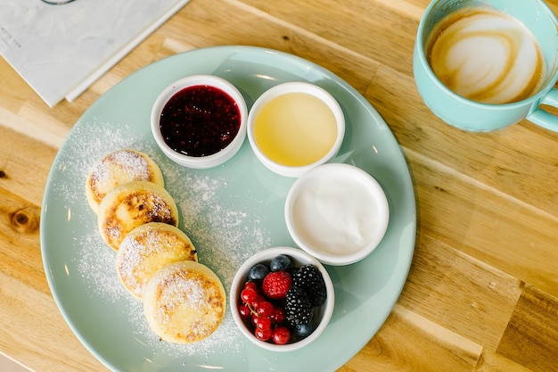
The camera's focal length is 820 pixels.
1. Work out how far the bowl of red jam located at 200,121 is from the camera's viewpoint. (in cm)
It's roughly 62.2 cm from the lens.
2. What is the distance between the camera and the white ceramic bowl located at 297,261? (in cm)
I'd estimate 59.2 cm.
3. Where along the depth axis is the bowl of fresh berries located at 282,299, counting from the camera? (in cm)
57.2 cm, roughly.
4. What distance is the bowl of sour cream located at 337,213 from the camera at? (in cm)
Roughly 59.8 cm from the viewpoint.
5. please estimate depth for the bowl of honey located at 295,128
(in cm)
It's about 62.1 cm away.
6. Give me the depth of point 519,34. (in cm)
It's 57.9 cm away.
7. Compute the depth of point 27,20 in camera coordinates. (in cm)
Approximately 68.6 cm.
